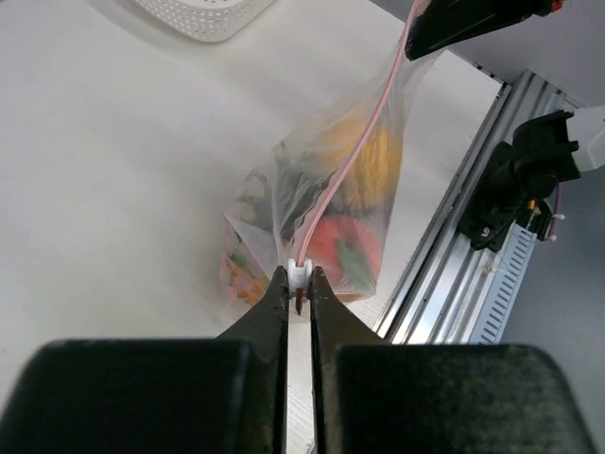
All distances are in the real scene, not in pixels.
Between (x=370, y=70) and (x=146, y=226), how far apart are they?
0.44 metres

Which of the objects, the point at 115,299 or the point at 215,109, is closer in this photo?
the point at 115,299

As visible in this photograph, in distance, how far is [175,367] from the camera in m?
0.03

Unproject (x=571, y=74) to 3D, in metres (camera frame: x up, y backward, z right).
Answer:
(0.271, -0.679, 0.494)

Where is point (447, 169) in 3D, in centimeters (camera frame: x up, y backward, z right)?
(8.3, -58.3, 22.7)

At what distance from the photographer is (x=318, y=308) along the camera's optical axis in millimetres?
99

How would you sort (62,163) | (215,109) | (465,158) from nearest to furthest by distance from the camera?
(62,163) → (215,109) → (465,158)

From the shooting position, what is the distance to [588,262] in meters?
0.56

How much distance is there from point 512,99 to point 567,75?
0.389ft

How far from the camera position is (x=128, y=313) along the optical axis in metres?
0.40

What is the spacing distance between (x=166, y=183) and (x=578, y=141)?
1.625 feet

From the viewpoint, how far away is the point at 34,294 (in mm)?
390

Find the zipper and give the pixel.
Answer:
[349,165]

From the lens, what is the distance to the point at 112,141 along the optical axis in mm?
481

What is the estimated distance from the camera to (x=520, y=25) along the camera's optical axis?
66.3cm

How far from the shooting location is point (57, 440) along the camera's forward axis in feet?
0.10

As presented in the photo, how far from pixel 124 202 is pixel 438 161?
0.46m

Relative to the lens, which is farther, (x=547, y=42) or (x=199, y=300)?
(x=547, y=42)
